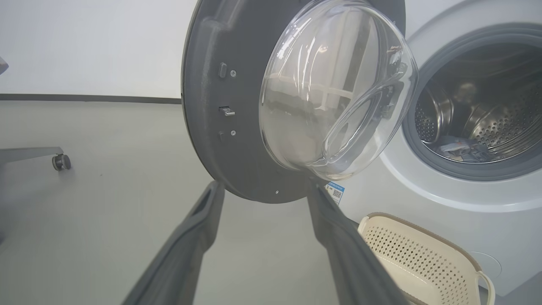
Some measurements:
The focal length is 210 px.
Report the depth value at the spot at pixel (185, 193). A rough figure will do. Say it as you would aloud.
seven hundred sixty-seven millimetres
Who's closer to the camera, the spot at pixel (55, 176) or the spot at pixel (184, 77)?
the spot at pixel (184, 77)
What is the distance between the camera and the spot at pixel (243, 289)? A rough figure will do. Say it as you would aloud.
five hundred three millimetres
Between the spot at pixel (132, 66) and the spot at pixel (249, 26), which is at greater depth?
the spot at pixel (132, 66)
